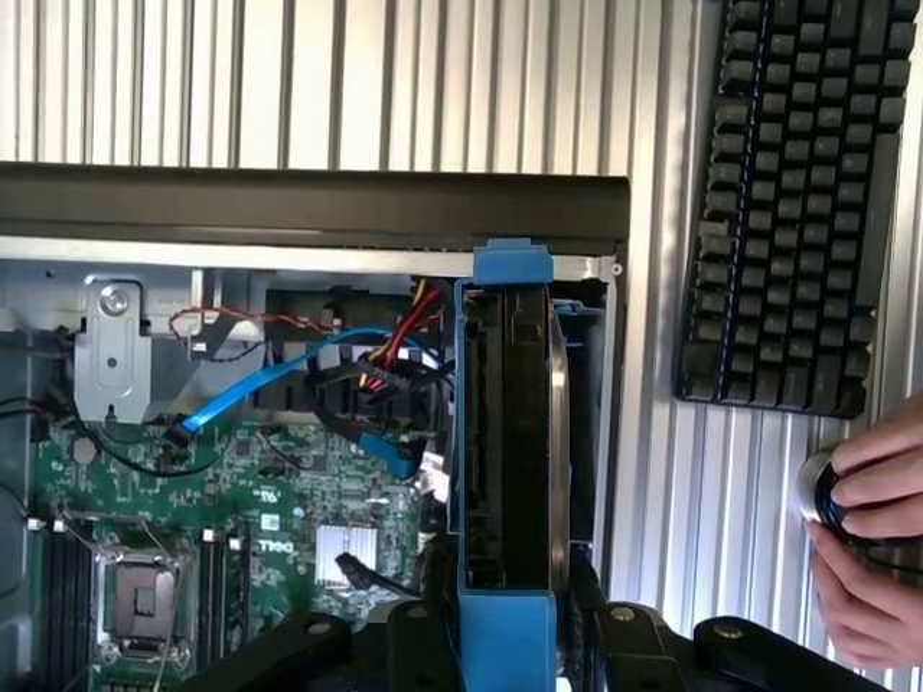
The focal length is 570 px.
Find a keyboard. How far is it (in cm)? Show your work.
Pixel: (802, 202)
Edge pixels: (705, 187), (885, 211)
Span in pixels = sqrt((885 - 705)^2 + (211 - 187)^2) = 182 px
Actual span: about 11.6 cm
Distance from the camera = focal length * actual span / span in pixels = 570 * 11.6 / 182 = 36.3 cm
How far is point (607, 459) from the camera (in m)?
0.255
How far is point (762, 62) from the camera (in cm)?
37.8
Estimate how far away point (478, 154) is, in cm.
42.4
